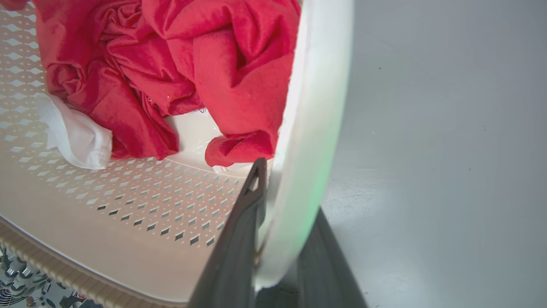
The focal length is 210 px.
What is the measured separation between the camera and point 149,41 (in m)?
0.215

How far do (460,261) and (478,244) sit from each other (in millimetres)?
41

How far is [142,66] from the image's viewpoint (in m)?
0.219

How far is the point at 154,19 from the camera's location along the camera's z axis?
0.178m

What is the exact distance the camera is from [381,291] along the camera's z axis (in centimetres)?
38.7

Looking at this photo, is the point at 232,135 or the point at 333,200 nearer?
the point at 232,135

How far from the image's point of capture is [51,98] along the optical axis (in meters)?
0.211

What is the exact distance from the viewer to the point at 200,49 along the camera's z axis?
0.177 meters

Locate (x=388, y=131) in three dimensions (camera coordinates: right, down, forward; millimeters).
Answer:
(166, -27, 300)

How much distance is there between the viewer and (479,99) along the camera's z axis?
259mm

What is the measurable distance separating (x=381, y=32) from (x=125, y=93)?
313 millimetres

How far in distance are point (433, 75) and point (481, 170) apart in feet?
0.525

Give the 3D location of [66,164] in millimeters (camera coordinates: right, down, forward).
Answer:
(-217, 15, 214)

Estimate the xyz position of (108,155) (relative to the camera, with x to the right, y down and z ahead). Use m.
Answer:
(-0.179, 0.005, 0.225)

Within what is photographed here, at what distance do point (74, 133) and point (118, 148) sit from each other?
0.140ft

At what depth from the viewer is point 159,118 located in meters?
0.251

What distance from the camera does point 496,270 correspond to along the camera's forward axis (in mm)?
328

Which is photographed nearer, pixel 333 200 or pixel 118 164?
pixel 118 164

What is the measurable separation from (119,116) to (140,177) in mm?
74

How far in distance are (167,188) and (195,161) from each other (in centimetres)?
5.2
